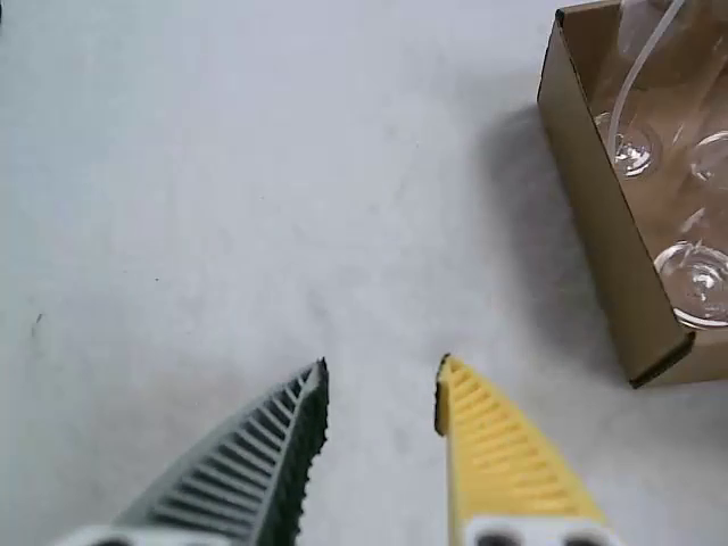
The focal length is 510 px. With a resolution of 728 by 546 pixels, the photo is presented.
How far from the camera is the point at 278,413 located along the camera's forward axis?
0.348 feet

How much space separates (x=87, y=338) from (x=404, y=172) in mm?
167

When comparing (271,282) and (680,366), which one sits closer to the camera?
(680,366)

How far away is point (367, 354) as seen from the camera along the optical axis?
215mm

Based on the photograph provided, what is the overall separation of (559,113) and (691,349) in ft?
0.408

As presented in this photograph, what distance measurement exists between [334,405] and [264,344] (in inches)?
1.64

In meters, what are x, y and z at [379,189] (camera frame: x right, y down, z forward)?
(0.007, -0.042, 0.253)

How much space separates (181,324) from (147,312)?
1.9 centimetres

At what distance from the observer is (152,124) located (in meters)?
0.292

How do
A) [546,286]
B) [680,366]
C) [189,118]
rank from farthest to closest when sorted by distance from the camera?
[189,118] → [546,286] → [680,366]

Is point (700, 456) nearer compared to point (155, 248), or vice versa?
point (700, 456)

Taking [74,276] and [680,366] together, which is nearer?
[680,366]

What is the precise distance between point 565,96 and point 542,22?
9.6cm

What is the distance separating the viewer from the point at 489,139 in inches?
10.20

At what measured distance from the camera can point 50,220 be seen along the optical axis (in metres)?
0.267

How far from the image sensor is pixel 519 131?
0.851 ft

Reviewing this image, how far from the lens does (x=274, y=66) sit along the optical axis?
0.302 m

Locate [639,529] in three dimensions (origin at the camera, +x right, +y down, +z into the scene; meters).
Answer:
(0.094, 0.087, 0.176)

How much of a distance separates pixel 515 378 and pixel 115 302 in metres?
0.182

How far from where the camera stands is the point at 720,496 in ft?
0.584

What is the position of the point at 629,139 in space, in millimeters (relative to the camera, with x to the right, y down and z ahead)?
(122, -62, 238)

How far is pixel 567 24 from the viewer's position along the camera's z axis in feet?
0.709

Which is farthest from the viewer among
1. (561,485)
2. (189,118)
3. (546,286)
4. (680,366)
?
(189,118)
